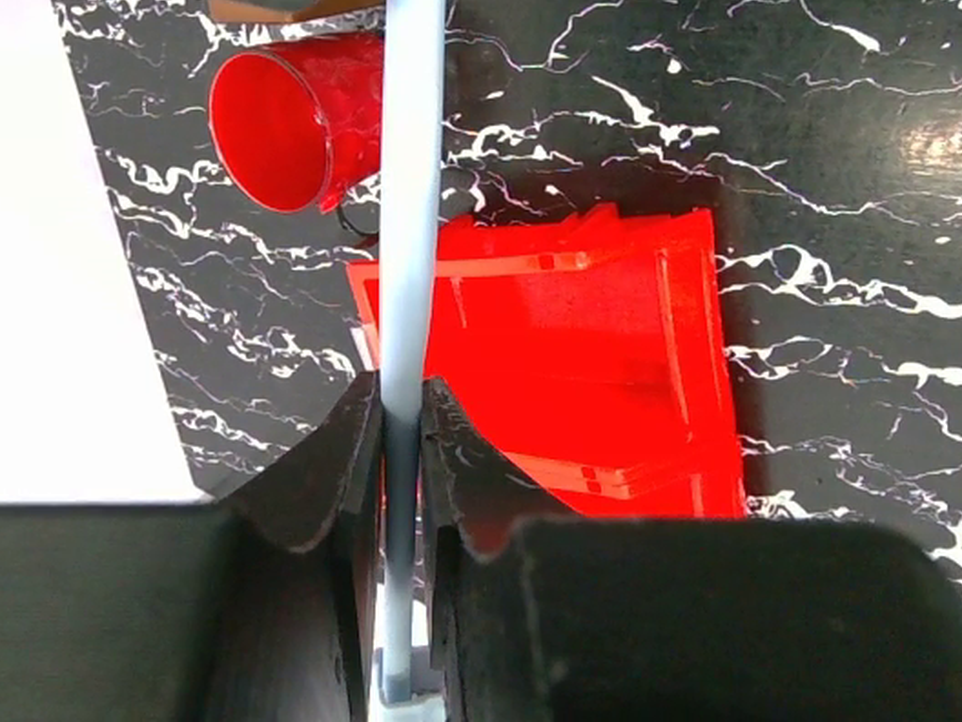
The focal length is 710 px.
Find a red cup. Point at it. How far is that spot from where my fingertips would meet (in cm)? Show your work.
Where the fingertips would meet: at (401, 383), depth ≈ 14.9 cm
Red cup: at (292, 103), depth ≈ 42.7 cm
Ahead = object depth − fingertip depth = 42.7 − 14.9 = 27.8 cm
Right of the fingertips ≈ -6.9 cm
Down from the fingertips ≈ -13.2 cm
Distance = √(ahead² + right² + down²) = √(27.8² + (-6.9)² + (-13.2)²) = 31.5 cm
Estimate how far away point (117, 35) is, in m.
0.55
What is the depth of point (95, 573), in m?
0.03
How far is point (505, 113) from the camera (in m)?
0.39
